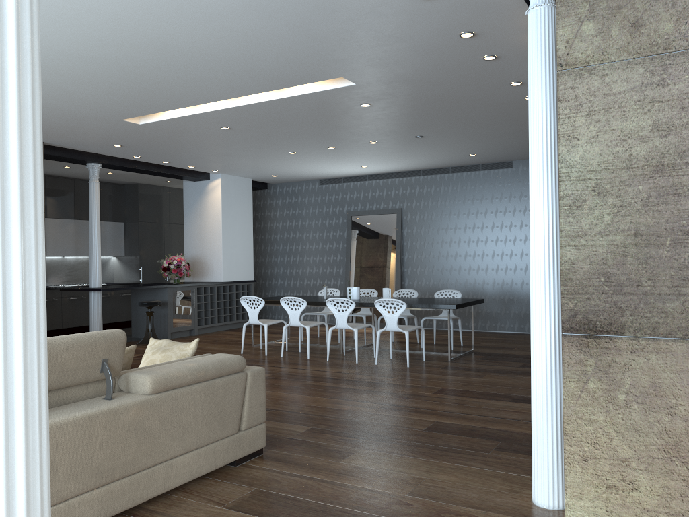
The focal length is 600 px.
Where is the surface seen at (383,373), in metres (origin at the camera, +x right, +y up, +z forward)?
(0.45, -1.32, 6.85)

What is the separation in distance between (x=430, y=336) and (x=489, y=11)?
6.65 meters

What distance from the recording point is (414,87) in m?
5.91

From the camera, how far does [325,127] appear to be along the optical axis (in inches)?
299

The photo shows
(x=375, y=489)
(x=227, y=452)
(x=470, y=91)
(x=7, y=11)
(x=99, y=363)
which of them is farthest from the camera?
(x=470, y=91)

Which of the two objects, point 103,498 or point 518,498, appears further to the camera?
point 518,498

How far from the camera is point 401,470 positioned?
3.68m

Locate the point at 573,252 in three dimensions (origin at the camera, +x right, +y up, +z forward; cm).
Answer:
(87, 2, 226)

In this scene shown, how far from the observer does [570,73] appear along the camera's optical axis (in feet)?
7.41

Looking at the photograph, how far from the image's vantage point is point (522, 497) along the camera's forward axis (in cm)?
323

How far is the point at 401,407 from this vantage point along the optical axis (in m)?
5.24

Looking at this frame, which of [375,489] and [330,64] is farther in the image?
[330,64]

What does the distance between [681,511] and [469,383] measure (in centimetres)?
415

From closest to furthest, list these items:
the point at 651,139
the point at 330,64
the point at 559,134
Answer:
the point at 651,139
the point at 559,134
the point at 330,64

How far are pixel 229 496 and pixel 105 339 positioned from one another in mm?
1099

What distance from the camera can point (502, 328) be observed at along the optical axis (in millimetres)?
10496

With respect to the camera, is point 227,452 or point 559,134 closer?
point 559,134

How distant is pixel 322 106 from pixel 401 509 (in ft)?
15.1

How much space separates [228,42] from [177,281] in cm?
685

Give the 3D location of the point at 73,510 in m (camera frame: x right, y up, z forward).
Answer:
(-1.25, -1.17, 2.76)

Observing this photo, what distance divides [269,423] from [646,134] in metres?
3.60

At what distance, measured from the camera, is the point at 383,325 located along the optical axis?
37.4ft
